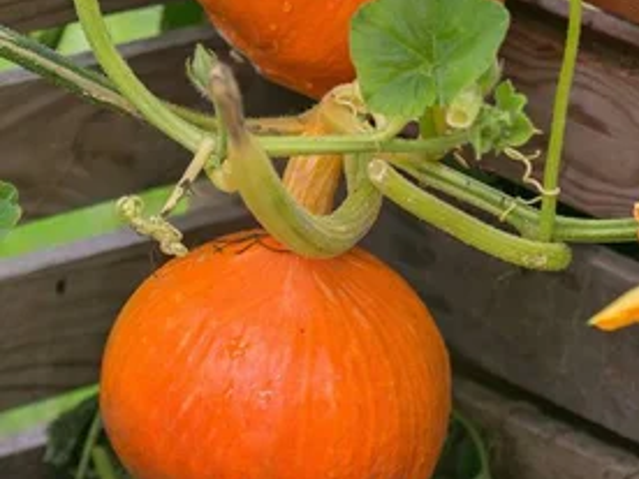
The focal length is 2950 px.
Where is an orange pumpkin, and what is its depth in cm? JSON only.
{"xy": [276, 389], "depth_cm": 150.0}
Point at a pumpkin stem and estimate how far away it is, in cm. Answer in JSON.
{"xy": [276, 195], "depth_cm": 129.1}
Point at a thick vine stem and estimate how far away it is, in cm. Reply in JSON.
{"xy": [466, 223], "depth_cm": 139.7}
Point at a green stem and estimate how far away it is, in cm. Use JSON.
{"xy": [568, 56], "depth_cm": 133.1}
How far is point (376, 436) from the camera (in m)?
1.523
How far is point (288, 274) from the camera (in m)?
1.542
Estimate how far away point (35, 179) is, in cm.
169.3
